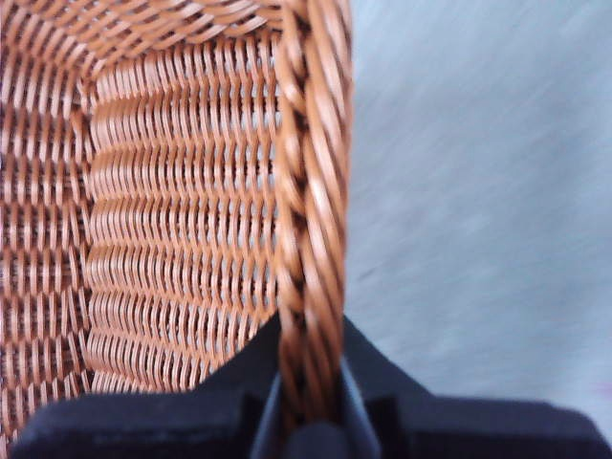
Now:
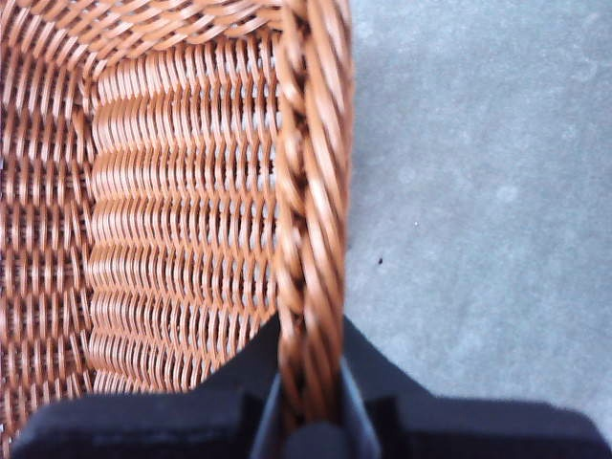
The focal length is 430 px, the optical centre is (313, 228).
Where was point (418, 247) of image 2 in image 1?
[406, 257]
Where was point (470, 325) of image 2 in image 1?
[451, 327]
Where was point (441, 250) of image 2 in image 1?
[427, 261]
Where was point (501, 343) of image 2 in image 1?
[477, 343]
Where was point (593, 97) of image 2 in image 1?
[556, 140]
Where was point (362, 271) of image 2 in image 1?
[355, 277]
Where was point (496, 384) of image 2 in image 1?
[472, 379]
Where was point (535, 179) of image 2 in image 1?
[508, 205]
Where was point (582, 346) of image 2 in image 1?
[543, 347]
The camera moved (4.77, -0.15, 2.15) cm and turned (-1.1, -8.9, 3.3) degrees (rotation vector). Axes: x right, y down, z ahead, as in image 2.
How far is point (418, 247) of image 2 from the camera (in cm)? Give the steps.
Match in image 1: (406, 257)
Lens distortion: small
Without the rotation = (406, 257) rotated by (1.1, 8.9, -3.3) degrees = (480, 242)
Disparity in x = 480 − 418 = 62 px
Pixels from centre = 480 − 313 = 167 px
Depth = (focal length × move right − pixels from centre × move ahead) ÷ disparity = (430 × 4.77 − 167 × 2.15) ÷ 62 = (2051.1 − 359.05) ÷ 62 = 1692.05 ÷ 62 = 27.3 cm
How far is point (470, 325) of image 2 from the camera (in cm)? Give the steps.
Match in image 1: (451, 327)
Lens distortion: small
Without the rotation = (451, 327) rotated by (1.1, 8.9, -3.3) degrees = (534, 314)
Disparity in x = 534 − 470 = 64 px
Pixels from centre = 534 − 313 = 221 px
Depth = (focal length × move right − pixels from centre × move ahead) ÷ disparity = (430 × 4.77 − 221 × 2.15) ÷ 64 = (2051.1 − 475.15) ÷ 64 = 1575.95 ÷ 64 = 24.6 cm
